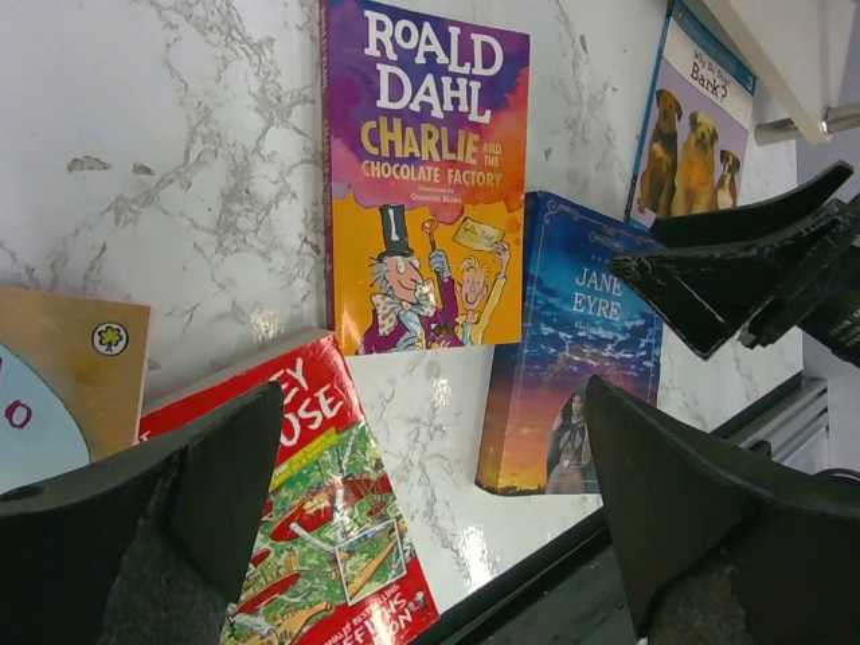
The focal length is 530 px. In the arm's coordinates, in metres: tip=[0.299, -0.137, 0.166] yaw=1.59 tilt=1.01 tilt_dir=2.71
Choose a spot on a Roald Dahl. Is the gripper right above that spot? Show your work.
Roald Dahl: pixel (423, 175)
Going straight down, the gripper lands at: (280, 359)
Gap right in the picture ≈ 0.086 m
Gap up in the picture ≈ 0.103 m
Picture right, in the arm's axes = (cos(yaw), sin(yaw)) = (cos(1.59), sin(1.59)) = (-0.019, 1.000)
Picture up, in the arm's axes = (-sin(yaw), cos(yaw)) = (-1.000, -0.019)
Move = gap right × picture right + gap up × picture up = 0.086 × (-0.019, 1.000) + 0.103 × (-1.000, -0.019) = (-0.105, 0.084) m
Goal = tip + move = (0.299, -0.137) + (-0.105, 0.084) = (0.194, -0.053) m
Length of the move = √((-0.105)² + 0.084²) = 0.134 m
Lined up (within 0.02 m)? 0.134 ≥ 0.02, so no
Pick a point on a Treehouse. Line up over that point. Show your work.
Treehouse: pixel (323, 524)
Going straight down, the gripper lands at: (280, 359)
Gap right in the picture ≈ 0.024 m
Gap up in the picture ≈ -0.090 m
Picture right, in the arm's axes = (cos(yaw), sin(yaw)) = (cos(1.59), sin(1.59)) = (-0.019, 1.000)
Picture up, in the arm's axes = (-sin(yaw), cos(yaw)) = (-1.000, -0.019)
Move = gap right × picture right + gap up × picture up = 0.024 × (-0.019, 1.000) + (-0.090) × (-1.000, -0.019) = (0.090, 0.026) m
Goal = tip + move = (0.299, -0.137) + (0.090, 0.026) = (0.389, -0.111) m
Length of the move = √(0.090² + 0.026²) = 0.094 m
Already lined up (within 0.02 m)? 0.094 ≥ 0.02, so no
